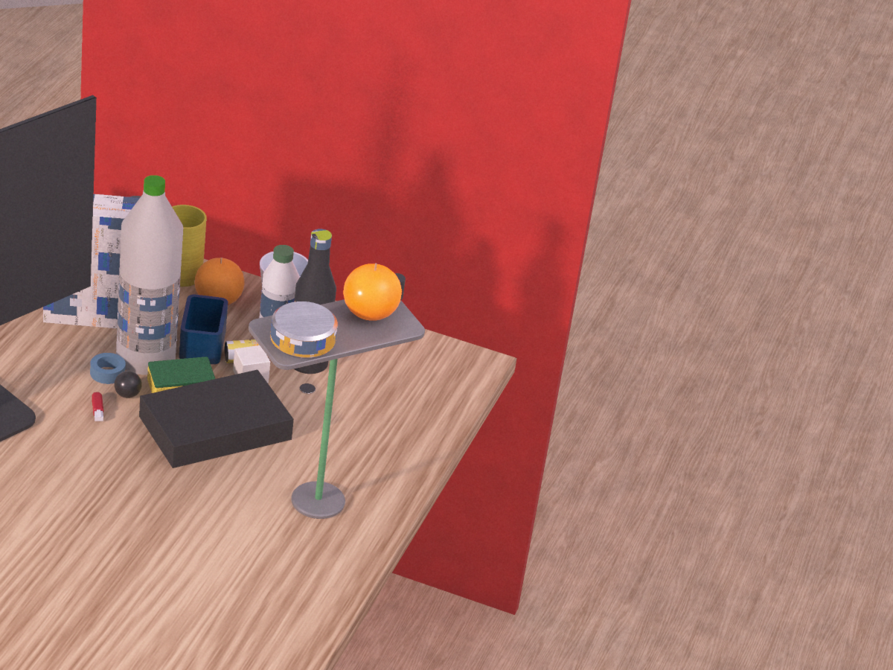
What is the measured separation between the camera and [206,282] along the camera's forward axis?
3.450 meters

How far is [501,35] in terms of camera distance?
11.557 feet

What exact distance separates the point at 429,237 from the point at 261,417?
66.3 centimetres

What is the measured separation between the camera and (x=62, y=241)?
10.437 ft

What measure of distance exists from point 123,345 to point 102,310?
0.102 metres

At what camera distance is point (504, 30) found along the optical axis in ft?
11.533

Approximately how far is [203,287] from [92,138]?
404 mm

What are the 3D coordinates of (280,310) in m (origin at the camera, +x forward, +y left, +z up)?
(2.924, 0.215, 0.031)

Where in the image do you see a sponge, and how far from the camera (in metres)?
(178, 373), 3.291 metres

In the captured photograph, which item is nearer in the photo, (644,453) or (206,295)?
(206,295)

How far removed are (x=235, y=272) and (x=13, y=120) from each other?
6.671 ft

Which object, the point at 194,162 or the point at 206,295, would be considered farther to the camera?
the point at 194,162

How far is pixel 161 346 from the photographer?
10.864ft

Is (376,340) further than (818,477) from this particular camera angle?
No

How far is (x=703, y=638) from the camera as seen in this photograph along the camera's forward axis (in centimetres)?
416.5

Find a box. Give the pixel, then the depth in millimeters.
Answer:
(215, 418), 3206 millimeters

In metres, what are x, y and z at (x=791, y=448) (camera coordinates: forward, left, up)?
(4.659, -0.711, -0.234)

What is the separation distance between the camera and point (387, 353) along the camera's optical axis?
3445 millimetres

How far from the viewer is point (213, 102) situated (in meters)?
3.785
